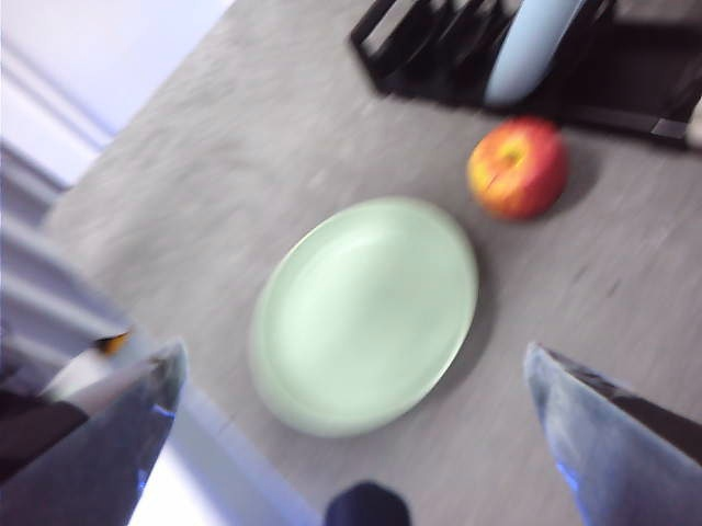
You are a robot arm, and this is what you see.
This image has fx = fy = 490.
in the photo, does the apple have to go down or up to get to the plate at (368,312)?
down

In this photo, is the gripper on the left or the right side of the apple?
left

Imagine someone sliding the plate at (368,312) over to the apple. Right or left, in the image?
right

